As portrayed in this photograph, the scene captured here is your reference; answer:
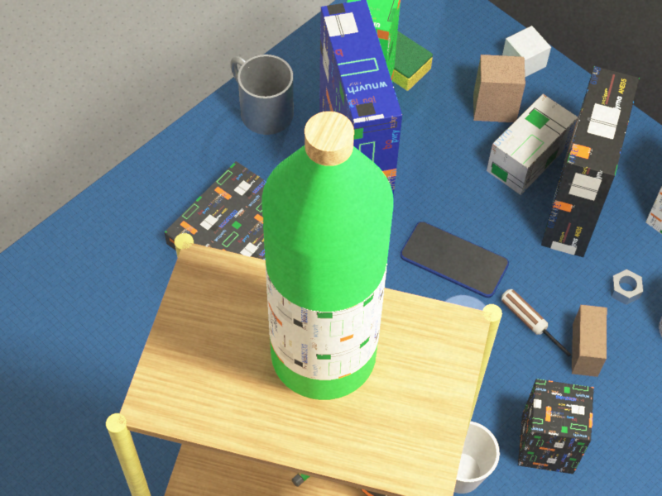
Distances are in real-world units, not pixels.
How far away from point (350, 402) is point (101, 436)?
0.659m

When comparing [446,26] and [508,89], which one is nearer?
[508,89]

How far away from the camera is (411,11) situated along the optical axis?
194.3cm

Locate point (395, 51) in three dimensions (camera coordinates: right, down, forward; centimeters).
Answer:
(9.3, -28.6, 180.2)

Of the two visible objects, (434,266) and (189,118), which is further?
(189,118)

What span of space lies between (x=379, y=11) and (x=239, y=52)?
1.345 metres

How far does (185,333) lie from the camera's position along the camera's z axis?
3.392 ft

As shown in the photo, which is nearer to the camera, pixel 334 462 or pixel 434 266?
pixel 334 462

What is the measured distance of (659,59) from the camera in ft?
6.508

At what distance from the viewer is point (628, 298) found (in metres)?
1.669

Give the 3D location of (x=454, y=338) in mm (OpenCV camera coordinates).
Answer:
(104, 76, 1035)

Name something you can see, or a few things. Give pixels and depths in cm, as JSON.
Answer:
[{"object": "mug", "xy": [265, 83], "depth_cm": 183.5}, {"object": "block", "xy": [528, 49], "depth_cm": 184.7}]

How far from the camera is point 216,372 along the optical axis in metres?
1.016

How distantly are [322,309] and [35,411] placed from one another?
2.726 feet

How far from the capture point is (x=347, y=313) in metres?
0.879

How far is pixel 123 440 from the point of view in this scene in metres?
1.005

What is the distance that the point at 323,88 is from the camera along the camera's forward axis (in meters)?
1.727

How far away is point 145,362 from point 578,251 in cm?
85.6
